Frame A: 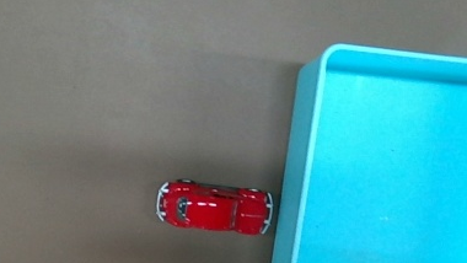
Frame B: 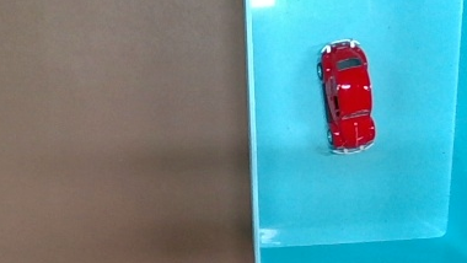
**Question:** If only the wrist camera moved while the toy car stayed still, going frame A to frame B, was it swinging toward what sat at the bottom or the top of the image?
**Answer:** the bottom

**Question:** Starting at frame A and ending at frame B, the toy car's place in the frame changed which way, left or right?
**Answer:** right

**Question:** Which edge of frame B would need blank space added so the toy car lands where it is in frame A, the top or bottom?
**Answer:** top

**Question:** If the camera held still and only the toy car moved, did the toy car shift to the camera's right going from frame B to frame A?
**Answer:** no

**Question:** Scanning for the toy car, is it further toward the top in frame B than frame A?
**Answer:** yes

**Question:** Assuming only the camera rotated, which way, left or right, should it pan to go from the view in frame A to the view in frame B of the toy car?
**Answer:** left

